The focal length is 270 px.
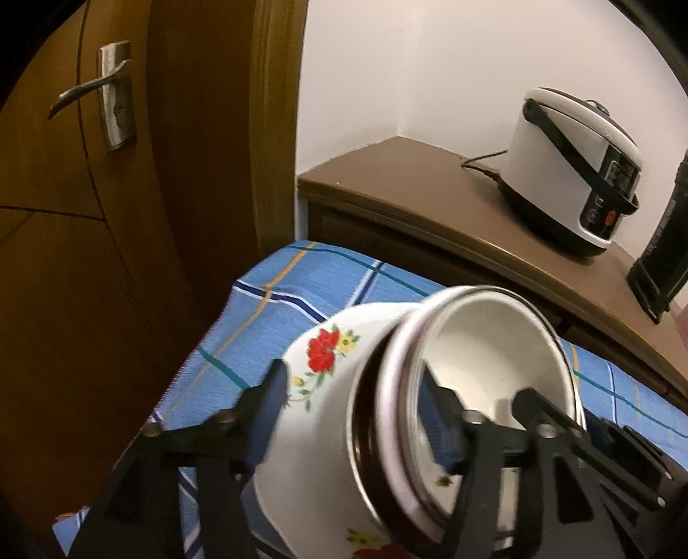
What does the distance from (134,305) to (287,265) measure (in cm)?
30.6

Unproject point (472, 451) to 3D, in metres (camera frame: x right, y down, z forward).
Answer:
(0.036, 0.045, 0.060)

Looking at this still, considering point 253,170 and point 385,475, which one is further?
point 253,170

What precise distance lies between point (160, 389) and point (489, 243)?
636 millimetres

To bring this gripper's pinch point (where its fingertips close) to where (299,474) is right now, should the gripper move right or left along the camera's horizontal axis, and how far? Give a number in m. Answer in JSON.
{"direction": "left", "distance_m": 0.023}

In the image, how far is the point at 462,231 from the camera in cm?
24.7

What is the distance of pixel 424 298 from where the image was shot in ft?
0.769

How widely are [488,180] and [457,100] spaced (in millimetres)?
225

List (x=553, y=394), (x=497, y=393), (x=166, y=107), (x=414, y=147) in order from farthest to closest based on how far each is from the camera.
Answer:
1. (x=414, y=147)
2. (x=166, y=107)
3. (x=497, y=393)
4. (x=553, y=394)

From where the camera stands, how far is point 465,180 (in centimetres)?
37.3

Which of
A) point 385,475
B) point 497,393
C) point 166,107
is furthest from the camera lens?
point 166,107

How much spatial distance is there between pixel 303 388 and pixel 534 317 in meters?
0.126

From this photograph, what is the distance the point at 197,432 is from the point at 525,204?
38.0 centimetres

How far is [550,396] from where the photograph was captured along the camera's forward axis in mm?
102

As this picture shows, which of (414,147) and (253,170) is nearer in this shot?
(253,170)

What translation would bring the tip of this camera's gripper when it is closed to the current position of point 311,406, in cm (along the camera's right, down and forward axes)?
(-1.9, 2.6, 0.4)

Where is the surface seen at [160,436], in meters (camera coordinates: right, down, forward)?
(-0.062, 0.047, 0.063)

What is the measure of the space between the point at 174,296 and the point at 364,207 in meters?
0.382

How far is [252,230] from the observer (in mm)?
266

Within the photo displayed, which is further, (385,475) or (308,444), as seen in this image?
(308,444)

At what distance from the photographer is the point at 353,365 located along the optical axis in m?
0.159

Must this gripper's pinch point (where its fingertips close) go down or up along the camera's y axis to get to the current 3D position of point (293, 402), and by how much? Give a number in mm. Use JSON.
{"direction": "down", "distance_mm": 21}

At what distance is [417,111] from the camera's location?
0.489 meters

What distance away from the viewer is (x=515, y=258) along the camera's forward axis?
232 millimetres

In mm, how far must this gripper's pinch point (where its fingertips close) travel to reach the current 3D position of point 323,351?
25

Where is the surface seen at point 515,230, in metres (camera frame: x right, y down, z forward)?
(0.210, -0.081, 0.274)

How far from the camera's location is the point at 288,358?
0.454 ft
